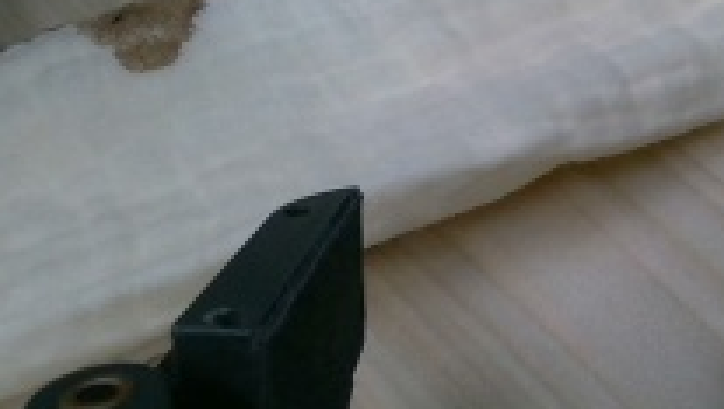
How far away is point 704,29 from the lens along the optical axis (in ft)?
0.417

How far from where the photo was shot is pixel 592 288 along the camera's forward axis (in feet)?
0.408

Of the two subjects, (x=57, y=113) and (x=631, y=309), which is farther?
(x=57, y=113)

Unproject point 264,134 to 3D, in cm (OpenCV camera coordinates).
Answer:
(-1.4, -1.0, 11.5)

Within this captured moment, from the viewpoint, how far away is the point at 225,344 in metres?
0.069

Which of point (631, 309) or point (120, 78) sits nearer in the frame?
point (631, 309)

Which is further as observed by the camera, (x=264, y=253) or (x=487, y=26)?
(x=487, y=26)

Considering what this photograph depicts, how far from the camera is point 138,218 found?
11.0 cm

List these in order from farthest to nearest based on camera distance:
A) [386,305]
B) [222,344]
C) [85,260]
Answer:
[386,305] > [85,260] > [222,344]

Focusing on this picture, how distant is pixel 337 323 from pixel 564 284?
0.180 ft

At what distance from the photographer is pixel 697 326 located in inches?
4.60

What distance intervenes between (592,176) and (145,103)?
0.080 meters

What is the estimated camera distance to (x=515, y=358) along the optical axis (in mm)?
122

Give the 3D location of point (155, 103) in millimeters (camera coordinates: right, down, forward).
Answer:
(-35, -18, 140)

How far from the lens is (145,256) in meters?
0.106

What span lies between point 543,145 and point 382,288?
37 mm

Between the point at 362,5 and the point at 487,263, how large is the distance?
53 millimetres

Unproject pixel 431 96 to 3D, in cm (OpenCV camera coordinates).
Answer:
(1.2, -1.8, 12.6)

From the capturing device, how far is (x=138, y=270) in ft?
0.347

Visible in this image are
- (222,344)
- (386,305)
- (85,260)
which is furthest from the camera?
(386,305)

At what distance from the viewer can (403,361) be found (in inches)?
4.94

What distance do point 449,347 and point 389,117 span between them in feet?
0.129

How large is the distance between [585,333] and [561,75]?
44 mm
